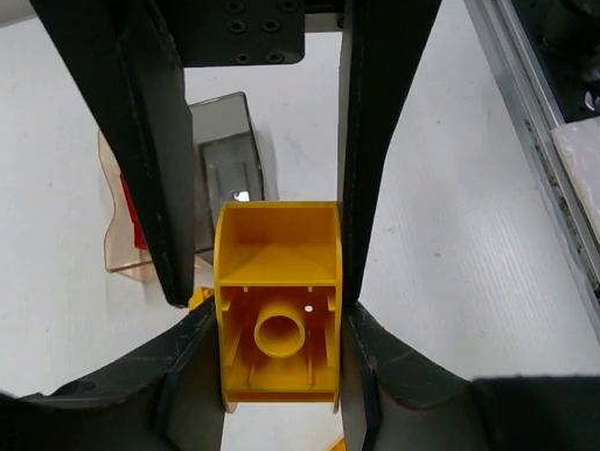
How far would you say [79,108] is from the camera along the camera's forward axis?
578mm

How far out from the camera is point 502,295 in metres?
0.431

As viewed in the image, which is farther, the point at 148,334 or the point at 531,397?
the point at 148,334

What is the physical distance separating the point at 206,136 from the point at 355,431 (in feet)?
1.544

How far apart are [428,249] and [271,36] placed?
0.352m

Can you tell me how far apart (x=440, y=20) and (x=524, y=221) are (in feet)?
0.859

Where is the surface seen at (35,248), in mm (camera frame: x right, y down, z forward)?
(-303, 26, 519)

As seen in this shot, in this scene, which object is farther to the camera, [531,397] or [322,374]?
[322,374]

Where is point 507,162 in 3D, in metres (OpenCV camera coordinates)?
(0.215, -0.065, 0.477)

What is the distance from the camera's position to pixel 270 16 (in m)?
0.134

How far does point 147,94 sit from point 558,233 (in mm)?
448

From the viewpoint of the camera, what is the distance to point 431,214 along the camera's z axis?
468 millimetres

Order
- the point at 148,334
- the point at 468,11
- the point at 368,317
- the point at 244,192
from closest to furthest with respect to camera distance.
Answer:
the point at 368,317 < the point at 148,334 < the point at 244,192 < the point at 468,11

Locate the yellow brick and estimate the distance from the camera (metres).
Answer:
(278, 304), 0.121 metres

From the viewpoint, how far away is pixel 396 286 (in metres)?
0.447

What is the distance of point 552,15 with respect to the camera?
47.9 centimetres

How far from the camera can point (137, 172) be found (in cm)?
10.6

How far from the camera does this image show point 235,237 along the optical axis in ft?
0.428
